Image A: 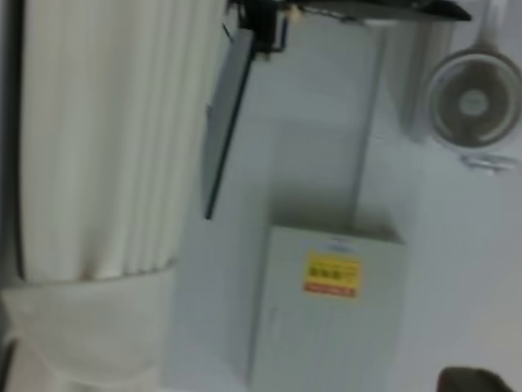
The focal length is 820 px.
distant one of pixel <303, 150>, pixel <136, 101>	pixel <303, 150>
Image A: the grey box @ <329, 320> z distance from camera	3.43 meters
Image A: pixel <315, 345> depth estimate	3.44 meters
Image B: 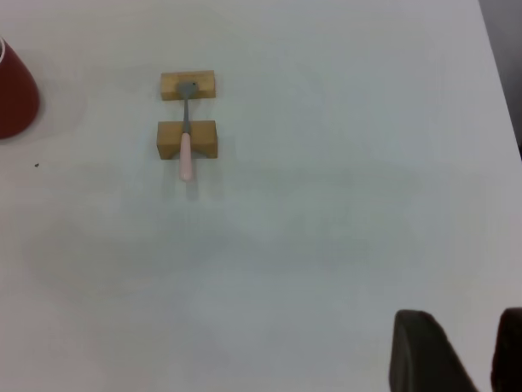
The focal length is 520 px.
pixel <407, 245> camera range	0.51 meters
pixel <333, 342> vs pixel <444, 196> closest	pixel <333, 342>
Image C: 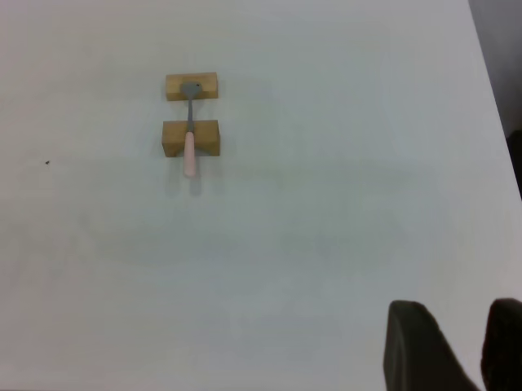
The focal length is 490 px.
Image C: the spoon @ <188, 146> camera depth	0.52 meters
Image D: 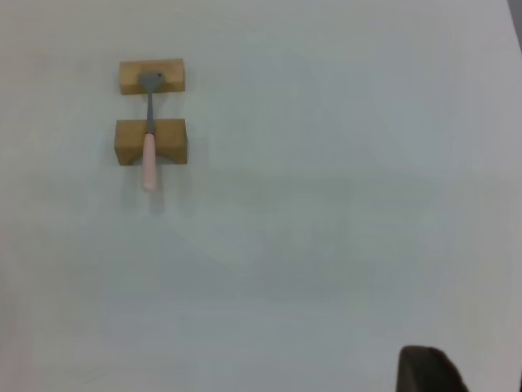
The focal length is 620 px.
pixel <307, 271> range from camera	0.50 meters
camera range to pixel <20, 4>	0.65 meters
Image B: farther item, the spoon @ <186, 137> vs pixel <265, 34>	pixel <265, 34>
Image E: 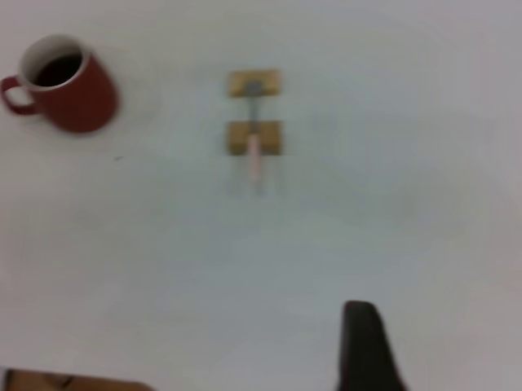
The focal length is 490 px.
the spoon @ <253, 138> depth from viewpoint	0.54 meters
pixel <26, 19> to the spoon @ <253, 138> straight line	0.39 meters
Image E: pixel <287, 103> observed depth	0.60 meters
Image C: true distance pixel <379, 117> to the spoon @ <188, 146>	0.23 meters
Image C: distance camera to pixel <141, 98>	0.60 meters
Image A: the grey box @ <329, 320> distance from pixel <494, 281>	0.68 meters
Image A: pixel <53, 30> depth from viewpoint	0.67 meters
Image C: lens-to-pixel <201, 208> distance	0.52 meters
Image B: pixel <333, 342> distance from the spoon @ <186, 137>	0.25 meters
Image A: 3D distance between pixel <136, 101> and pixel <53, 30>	0.09 meters
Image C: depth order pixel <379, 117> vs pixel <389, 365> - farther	pixel <379, 117>
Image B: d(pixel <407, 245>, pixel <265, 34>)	0.32 meters
